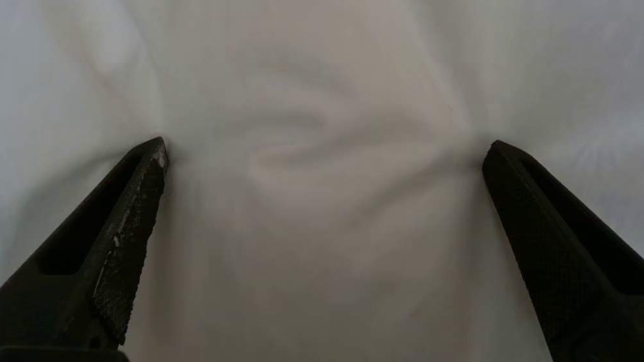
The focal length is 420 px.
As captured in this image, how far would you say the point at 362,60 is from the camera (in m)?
0.147

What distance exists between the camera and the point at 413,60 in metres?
0.149

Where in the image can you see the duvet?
(300,68)

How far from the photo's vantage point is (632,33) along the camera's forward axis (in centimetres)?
16.1

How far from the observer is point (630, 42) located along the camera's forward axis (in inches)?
6.31

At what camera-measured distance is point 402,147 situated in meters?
0.147

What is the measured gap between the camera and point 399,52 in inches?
5.86
